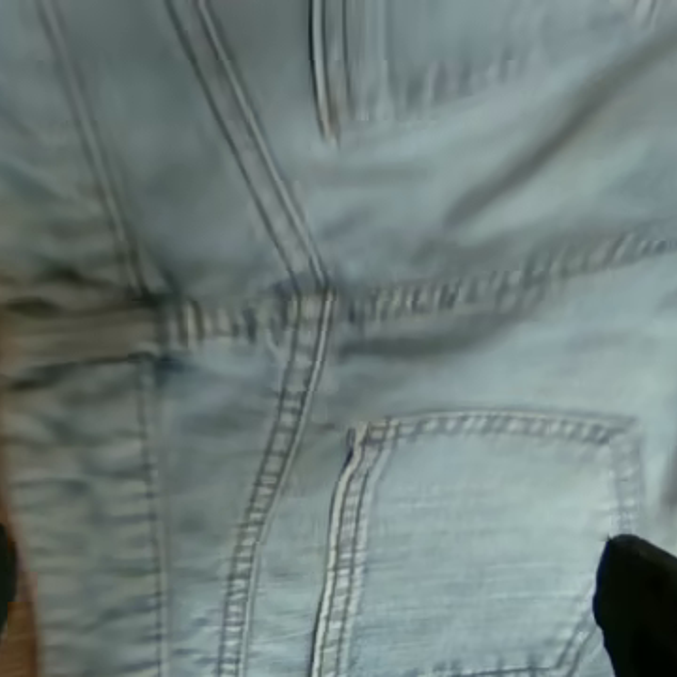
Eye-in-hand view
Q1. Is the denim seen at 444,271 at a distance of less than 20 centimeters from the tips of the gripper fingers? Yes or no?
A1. yes

